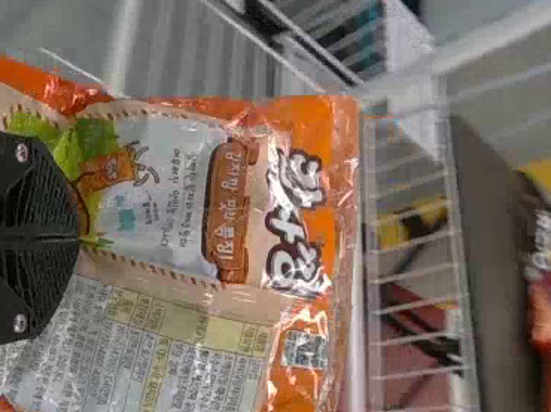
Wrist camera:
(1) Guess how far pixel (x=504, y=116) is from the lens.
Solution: ~1.79 m
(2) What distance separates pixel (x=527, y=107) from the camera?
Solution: ~1.75 m
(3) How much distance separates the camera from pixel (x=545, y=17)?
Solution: ~0.46 m
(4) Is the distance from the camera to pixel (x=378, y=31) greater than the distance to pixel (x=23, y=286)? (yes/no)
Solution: yes
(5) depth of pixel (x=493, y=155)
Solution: ~1.46 m
